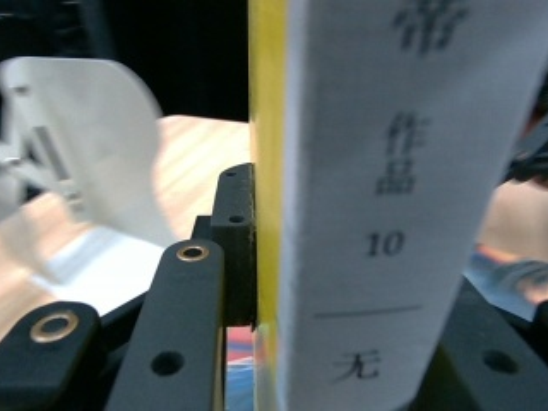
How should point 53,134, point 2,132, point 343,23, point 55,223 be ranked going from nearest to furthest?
point 343,23 → point 53,134 → point 55,223 → point 2,132

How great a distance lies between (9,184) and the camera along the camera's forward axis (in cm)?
30.4

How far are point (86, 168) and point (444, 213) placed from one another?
34.8 cm

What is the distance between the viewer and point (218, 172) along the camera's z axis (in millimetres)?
454

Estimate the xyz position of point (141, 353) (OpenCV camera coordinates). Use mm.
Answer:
(-19, 21, 51)

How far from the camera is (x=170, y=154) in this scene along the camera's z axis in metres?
0.50

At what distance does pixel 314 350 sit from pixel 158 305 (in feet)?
0.09

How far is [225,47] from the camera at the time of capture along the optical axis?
126.3 centimetres

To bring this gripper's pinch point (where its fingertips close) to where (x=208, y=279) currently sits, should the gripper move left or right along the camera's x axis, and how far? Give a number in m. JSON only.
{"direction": "left", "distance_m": 0.017}

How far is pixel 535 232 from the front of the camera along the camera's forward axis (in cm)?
33.2

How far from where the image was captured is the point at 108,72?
0.24 meters

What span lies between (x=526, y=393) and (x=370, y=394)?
0.067 ft

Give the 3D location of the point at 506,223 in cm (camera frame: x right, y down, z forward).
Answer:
(21.0, 1.6, 34.4)

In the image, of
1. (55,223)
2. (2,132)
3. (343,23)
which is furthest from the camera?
(2,132)

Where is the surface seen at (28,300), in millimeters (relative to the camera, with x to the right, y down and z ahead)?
(-208, 81, 304)

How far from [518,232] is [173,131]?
45.5cm

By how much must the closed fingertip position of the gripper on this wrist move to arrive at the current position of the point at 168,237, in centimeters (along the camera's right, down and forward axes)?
(-9.8, 2.6, 21.3)

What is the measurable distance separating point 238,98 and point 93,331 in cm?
136.9

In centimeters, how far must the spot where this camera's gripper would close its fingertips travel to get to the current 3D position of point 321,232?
7.2

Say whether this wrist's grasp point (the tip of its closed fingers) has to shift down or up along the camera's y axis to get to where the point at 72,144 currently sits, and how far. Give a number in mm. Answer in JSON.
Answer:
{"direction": "up", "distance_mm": 56}

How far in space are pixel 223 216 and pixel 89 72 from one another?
22.7 centimetres

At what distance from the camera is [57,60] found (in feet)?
0.86

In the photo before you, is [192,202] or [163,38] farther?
[163,38]

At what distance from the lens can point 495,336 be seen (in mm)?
56

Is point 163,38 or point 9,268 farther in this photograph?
point 163,38

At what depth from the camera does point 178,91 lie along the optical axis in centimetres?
142.6

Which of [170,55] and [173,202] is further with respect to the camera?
[170,55]
